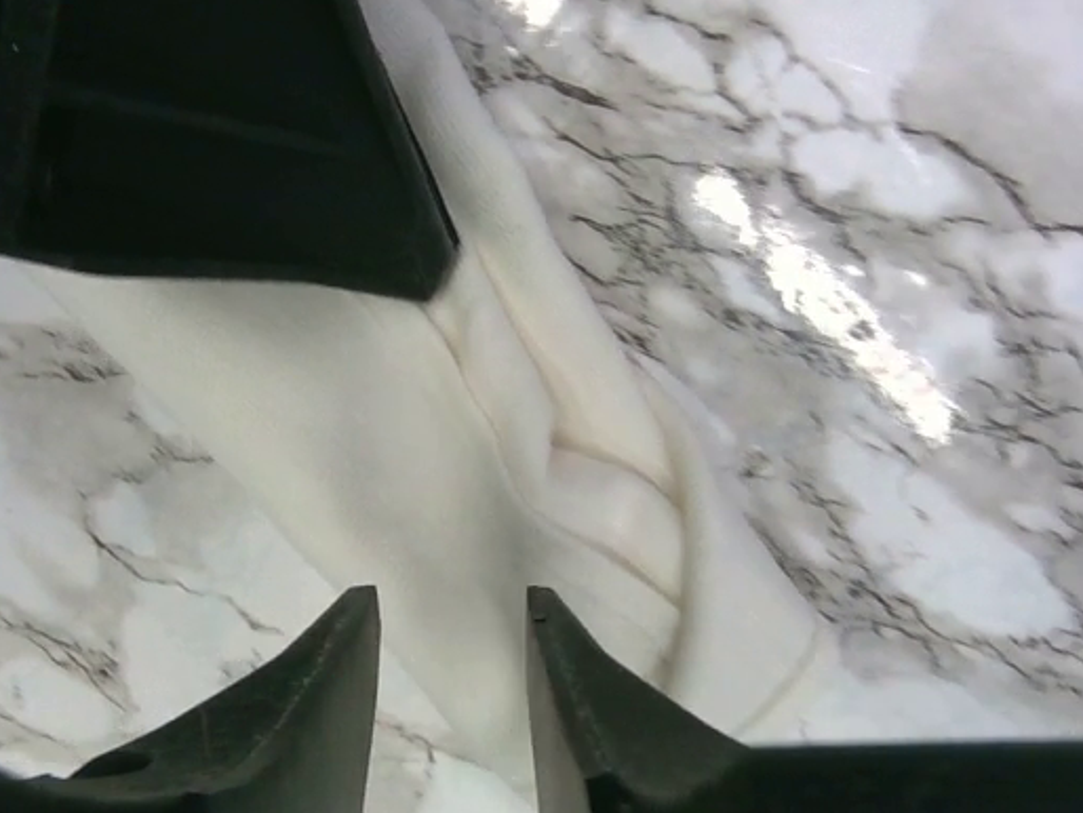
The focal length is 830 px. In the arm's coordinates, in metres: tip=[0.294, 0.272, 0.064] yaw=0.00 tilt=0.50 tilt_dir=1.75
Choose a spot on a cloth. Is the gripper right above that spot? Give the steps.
Cloth: at (458, 451)
Where the gripper would land: (474, 518)
Error right in the picture ≈ -0.003 m
Error up in the picture ≈ 0.015 m
Picture right, in the arm's axes = (cos(yaw), sin(yaw)) = (cos(0.00), sin(0.00)) = (1.000, 0.000)
Picture up, in the arm's axes = (-sin(yaw), cos(yaw)) = (0.000, 1.000)
Move = error right * picture right + error up * picture up = -0.003 * (1.000, 0.000) + 0.015 * (0.000, 1.000) = (-0.003, 0.015) m
Goal = tip + move = (0.294, 0.272) + (-0.003, 0.015) = (0.291, 0.287) m
Distance to move = sqrt((-0.003)^2 + 0.015^2) = 0.015 m
Lined up (within 0.02 m)? 0.015 < 0.02, so yes
